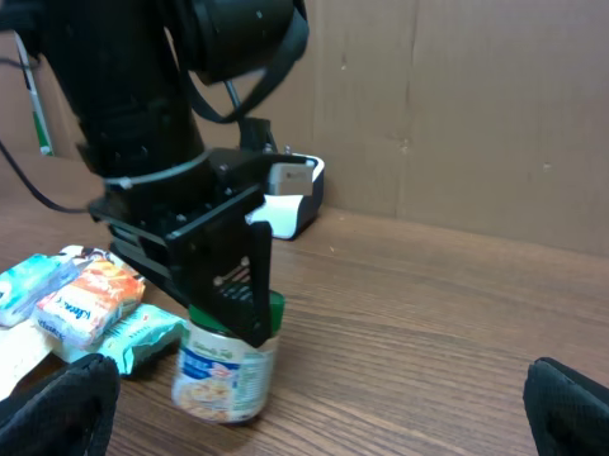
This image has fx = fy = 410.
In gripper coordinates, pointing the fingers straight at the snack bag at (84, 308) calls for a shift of 20 centimetres to the left and 12 centimetres down.
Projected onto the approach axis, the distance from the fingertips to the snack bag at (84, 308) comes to 19 centimetres.
